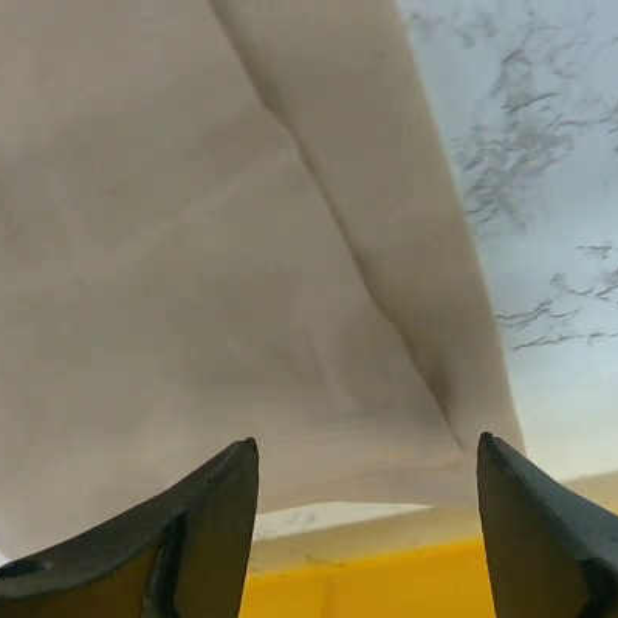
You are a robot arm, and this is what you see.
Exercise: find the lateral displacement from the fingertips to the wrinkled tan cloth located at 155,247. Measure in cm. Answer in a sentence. My estimate is 5.4 cm to the left.
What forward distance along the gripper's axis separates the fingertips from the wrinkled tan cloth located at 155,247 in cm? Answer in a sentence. The wrinkled tan cloth located at 155,247 is 4.3 cm ahead.
